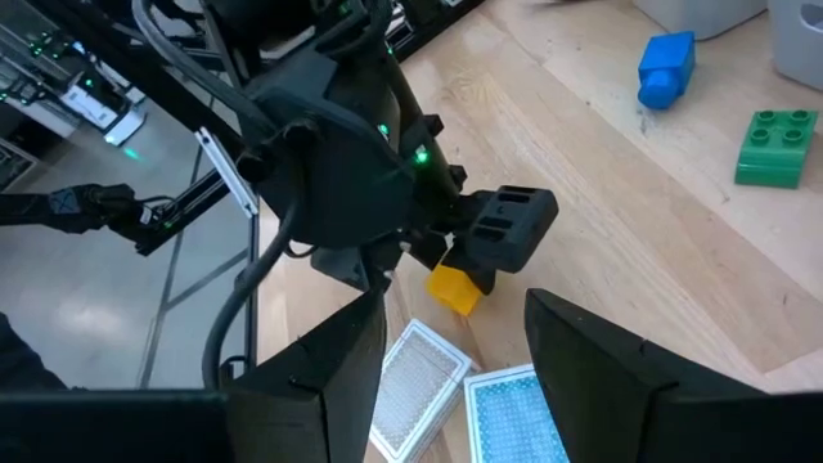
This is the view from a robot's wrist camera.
Prompt: Left or right of the gripper: the green block located at column 781, row 129?
a: left b: right
Response: b

Prompt: How far forward is the yellow block located at column 450, row 284, measured from the fingertips along where the gripper points?
a: 19.6 cm b: 8.7 cm c: 13.1 cm
Response: a

Prompt: What vertical correction in the tool frame aligns the tool tip with the green block located at column 781, row 129?
a: 2.6 cm up b: 2.6 cm down
Response: a

Prompt: Tell me the along-axis distance from the gripper's tips to the green block located at column 781, row 129.
a: 11.0 cm b: 4.4 cm c: 17.5 cm d: 6.9 cm
Response: c

